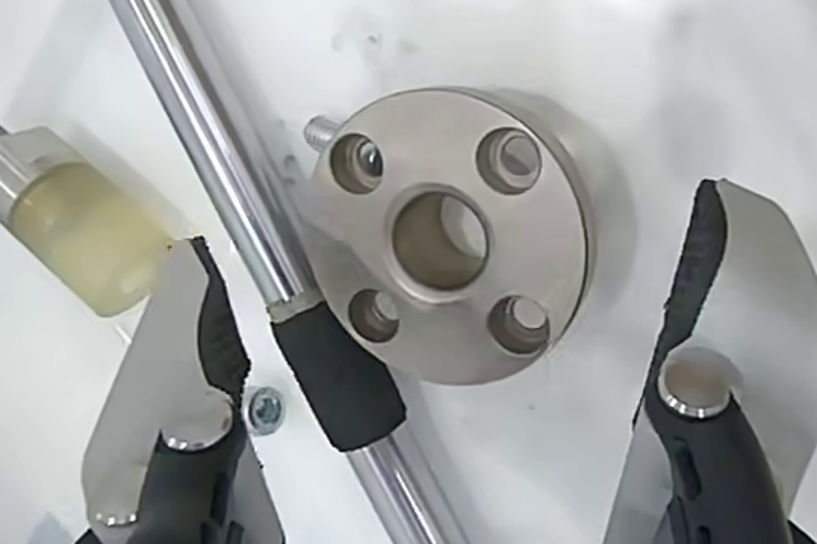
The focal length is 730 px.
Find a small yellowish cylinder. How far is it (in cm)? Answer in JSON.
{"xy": [61, 210], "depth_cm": 17.2}
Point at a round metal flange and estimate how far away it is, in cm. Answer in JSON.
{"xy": [453, 230], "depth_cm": 14.9}
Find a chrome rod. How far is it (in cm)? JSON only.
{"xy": [242, 198], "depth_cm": 16.4}
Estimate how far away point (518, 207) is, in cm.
13.6
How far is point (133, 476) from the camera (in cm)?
8.2
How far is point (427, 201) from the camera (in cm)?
14.6
